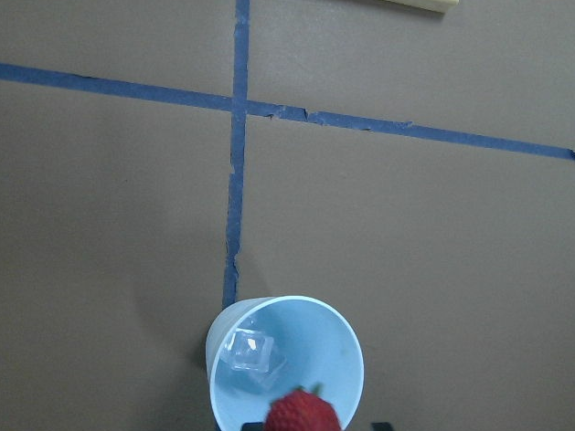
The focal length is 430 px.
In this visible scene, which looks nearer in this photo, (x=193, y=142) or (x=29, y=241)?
(x=29, y=241)

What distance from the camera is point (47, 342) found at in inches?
9.45

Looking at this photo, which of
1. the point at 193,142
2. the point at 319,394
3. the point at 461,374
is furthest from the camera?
the point at 461,374

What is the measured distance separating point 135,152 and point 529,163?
0.323 meters

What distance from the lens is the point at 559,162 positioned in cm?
38.2

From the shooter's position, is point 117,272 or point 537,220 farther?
point 537,220

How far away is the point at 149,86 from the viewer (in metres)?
0.270

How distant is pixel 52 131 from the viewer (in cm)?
25.0

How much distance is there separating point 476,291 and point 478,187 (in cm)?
8.5

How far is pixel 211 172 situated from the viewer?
278 mm

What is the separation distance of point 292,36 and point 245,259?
0.533ft

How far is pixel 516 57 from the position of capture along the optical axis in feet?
1.230

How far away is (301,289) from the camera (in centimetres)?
29.2

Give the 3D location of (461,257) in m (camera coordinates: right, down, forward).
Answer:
(0.138, 0.033, 0.338)

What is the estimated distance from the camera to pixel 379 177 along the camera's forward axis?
1.048 feet

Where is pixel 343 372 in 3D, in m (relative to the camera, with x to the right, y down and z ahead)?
(0.029, 0.082, 0.222)

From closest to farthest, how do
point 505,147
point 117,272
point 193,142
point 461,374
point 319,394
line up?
1. point 319,394
2. point 117,272
3. point 193,142
4. point 461,374
5. point 505,147

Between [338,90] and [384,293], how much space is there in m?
0.153

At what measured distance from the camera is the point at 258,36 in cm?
29.7

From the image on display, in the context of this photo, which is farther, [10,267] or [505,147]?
[505,147]

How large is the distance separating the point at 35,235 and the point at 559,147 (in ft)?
1.379

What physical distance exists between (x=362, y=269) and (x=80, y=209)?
191 millimetres

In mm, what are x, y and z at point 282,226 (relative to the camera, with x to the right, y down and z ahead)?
(-4, 7, 291)
